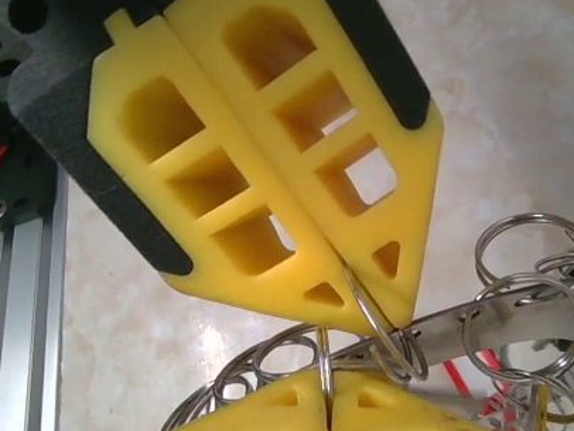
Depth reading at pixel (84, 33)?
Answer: 7.8 cm.
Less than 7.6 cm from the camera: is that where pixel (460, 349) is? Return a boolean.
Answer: False
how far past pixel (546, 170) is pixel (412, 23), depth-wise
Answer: 7.8 cm.
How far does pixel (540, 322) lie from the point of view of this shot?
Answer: 11.2 cm.
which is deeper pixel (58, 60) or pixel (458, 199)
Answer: Pixel (458, 199).
